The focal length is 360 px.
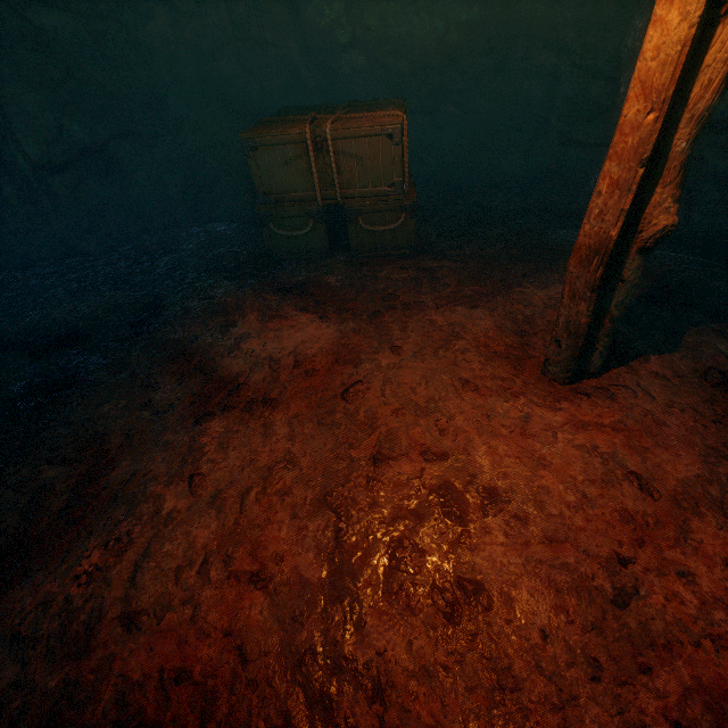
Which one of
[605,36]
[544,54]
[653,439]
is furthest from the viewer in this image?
[544,54]

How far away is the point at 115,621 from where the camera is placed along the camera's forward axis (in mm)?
2029

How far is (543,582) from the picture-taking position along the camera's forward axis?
2.06m

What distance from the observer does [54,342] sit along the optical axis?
4547 mm

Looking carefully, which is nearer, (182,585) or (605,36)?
(182,585)

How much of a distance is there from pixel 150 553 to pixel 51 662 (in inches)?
24.1

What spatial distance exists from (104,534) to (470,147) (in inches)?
318

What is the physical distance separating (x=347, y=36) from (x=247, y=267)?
498 centimetres

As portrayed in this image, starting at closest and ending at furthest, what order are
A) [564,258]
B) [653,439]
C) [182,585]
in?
[182,585], [653,439], [564,258]

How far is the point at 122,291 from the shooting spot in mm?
5383

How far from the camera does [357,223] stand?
16.8ft

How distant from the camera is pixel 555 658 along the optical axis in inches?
72.2

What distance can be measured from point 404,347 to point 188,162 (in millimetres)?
6577

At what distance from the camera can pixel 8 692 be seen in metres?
1.84

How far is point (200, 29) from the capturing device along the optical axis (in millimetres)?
6797

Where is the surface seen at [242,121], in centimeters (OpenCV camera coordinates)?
(-236, -473, 708)

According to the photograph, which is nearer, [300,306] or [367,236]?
[300,306]

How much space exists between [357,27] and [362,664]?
8921 mm

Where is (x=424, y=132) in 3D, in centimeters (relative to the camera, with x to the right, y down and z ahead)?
(126, -478, 752)

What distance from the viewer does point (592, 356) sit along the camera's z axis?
3059 millimetres

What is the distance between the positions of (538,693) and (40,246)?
29.4 feet

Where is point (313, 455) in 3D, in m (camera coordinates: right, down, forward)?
(-0.40, 0.72, 2.85)

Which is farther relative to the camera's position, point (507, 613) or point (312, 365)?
point (312, 365)
